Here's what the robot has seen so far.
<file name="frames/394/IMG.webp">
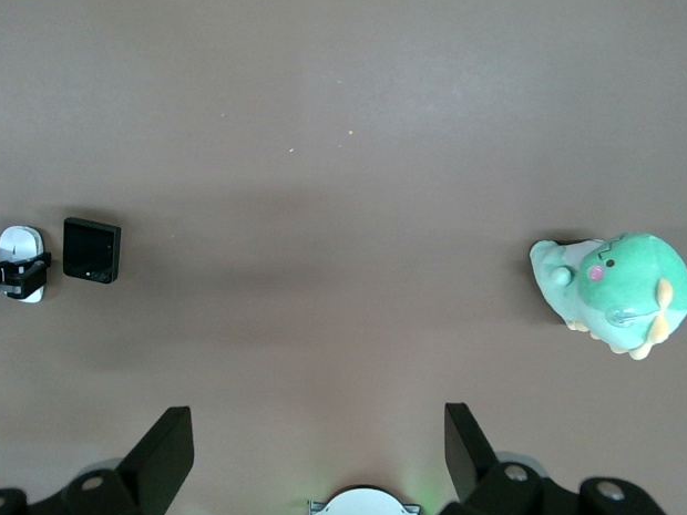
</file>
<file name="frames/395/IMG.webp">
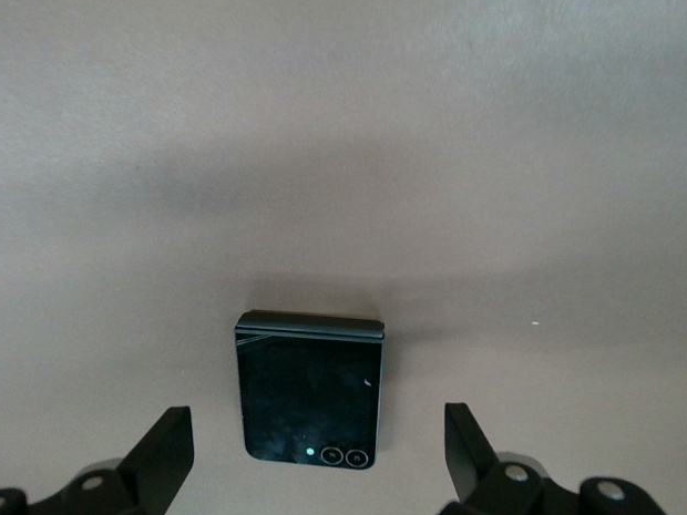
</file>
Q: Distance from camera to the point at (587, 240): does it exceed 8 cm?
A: Yes.
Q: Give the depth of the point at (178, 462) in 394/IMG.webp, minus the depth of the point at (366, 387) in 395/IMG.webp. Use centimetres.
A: -6.5 cm.
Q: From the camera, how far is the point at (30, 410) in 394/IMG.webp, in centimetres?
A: Approx. 69.0 cm.
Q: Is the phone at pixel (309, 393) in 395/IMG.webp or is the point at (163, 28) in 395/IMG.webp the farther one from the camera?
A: The phone at pixel (309, 393) in 395/IMG.webp.
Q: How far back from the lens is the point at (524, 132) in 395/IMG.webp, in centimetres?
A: Approx. 17.6 cm.
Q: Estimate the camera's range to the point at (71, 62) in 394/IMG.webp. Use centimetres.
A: Approx. 54.2 cm.
